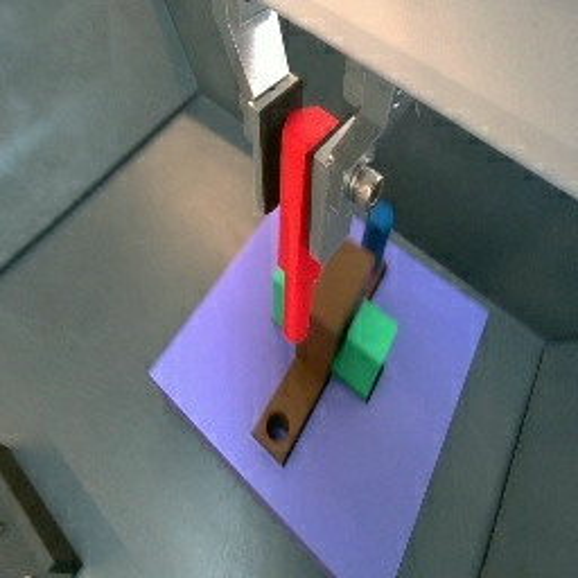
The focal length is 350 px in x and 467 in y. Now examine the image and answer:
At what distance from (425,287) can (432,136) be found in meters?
0.12

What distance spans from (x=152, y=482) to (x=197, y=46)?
0.44 m

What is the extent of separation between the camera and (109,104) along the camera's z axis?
47.6 centimetres

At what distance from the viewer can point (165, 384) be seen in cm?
30.7

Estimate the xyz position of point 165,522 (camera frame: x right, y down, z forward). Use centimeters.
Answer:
(-10.4, 15.7, 31.2)

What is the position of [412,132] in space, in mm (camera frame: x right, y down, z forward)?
(139, -126, 376)

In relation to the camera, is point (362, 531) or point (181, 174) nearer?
point (362, 531)

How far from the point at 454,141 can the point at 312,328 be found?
0.22m

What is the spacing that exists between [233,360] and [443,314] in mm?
204

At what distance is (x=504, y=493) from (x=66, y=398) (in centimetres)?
42.9

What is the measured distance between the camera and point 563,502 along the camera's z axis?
28.8 cm

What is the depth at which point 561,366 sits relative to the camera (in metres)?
0.36

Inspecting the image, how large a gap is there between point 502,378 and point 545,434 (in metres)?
0.06

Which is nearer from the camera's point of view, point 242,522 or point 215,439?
point 215,439

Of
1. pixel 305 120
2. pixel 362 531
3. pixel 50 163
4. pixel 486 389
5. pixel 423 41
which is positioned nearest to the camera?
pixel 423 41

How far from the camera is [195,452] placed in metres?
0.34

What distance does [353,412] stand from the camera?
301 millimetres

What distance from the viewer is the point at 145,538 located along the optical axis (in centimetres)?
30.6

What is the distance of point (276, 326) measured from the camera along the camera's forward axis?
13.10 inches

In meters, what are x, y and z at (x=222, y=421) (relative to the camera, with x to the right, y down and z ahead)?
(-0.051, 0.084, 0.296)

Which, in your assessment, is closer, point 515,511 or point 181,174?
point 515,511

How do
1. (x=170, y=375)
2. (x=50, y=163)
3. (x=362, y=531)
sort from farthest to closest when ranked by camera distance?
(x=50, y=163)
(x=170, y=375)
(x=362, y=531)

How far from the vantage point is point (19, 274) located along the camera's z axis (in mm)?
413
